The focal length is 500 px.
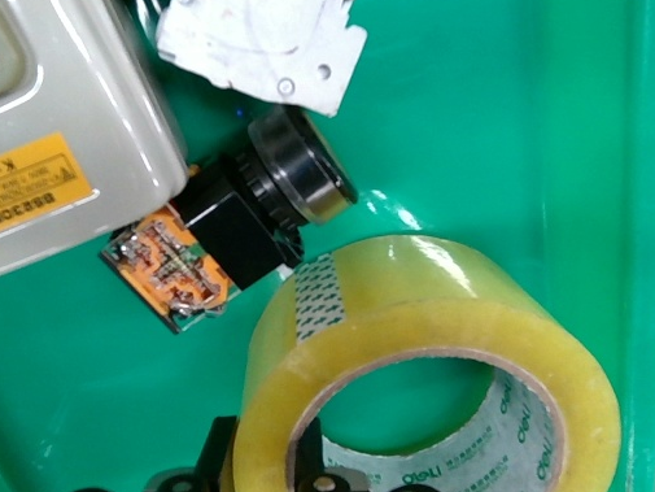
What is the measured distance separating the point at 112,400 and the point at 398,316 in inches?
4.56

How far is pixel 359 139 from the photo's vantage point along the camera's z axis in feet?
0.514

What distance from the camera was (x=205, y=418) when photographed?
18.6 cm

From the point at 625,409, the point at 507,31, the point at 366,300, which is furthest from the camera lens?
the point at 625,409

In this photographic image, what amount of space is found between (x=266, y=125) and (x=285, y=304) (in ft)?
0.177

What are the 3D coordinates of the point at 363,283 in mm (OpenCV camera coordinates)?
(10, 10, 137)

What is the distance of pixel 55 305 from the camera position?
0.526ft

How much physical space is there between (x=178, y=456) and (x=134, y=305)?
6.7 centimetres

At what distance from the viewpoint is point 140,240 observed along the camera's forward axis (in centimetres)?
13.0

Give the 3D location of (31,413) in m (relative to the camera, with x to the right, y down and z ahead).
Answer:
(-0.107, 0.061, 0.174)

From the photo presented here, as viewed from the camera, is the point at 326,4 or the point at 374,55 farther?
the point at 374,55

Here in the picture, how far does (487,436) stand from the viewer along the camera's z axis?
0.186 m

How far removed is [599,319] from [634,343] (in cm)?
1.2

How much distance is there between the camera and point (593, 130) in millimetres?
153

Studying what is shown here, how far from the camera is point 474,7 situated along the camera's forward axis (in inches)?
5.80

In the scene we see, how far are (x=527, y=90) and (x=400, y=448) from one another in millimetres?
142

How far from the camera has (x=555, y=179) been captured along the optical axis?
16.9cm

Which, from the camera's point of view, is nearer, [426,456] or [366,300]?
[366,300]

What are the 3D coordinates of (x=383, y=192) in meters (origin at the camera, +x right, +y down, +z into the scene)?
(0.018, -0.017, 0.164)

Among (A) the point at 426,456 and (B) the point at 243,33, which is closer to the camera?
(B) the point at 243,33

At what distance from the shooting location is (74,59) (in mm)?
94

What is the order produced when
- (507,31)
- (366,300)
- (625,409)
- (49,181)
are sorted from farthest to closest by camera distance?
(625,409) > (507,31) > (366,300) > (49,181)

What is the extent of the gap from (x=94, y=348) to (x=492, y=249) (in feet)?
0.466
